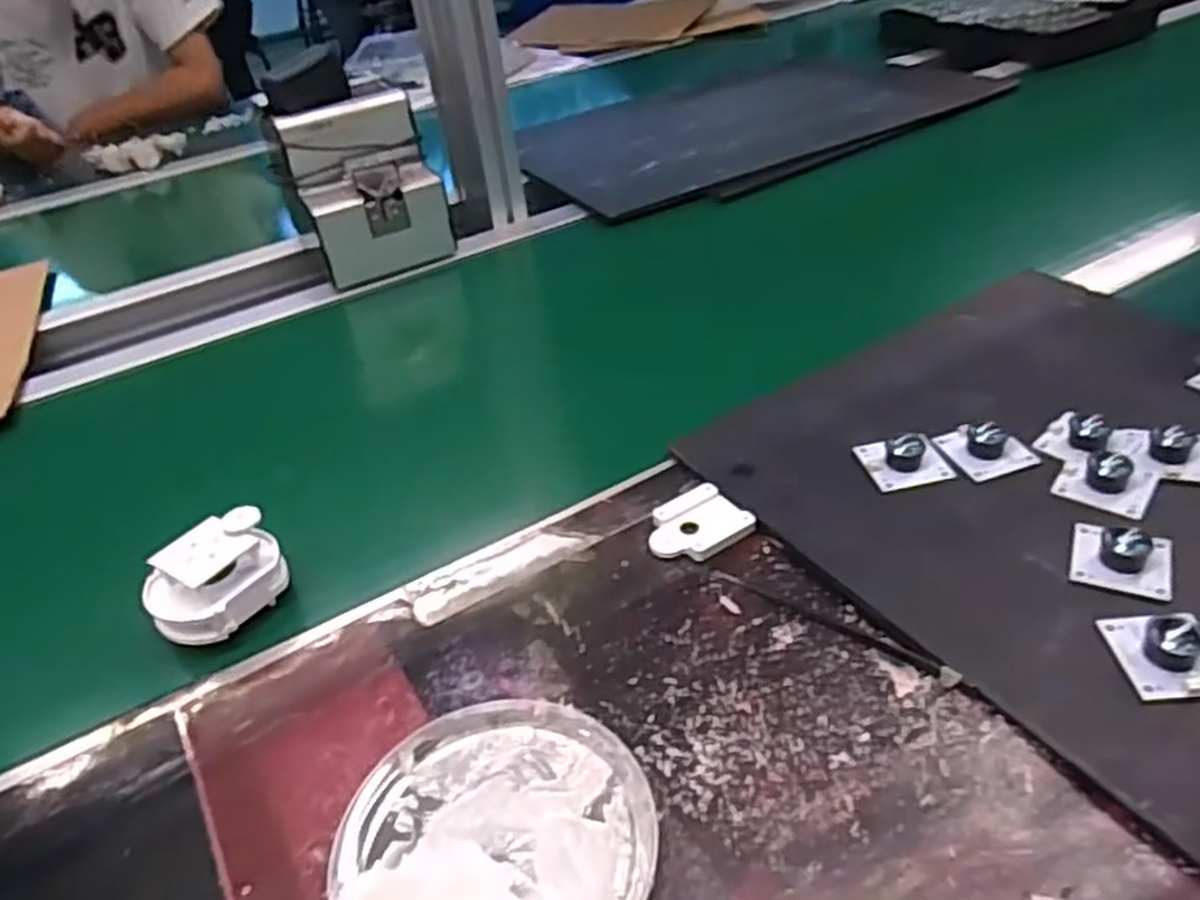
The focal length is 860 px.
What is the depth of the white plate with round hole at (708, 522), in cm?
48.6
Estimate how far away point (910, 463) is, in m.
0.491
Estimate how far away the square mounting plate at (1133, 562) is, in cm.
42.2
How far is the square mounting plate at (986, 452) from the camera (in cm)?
50.3
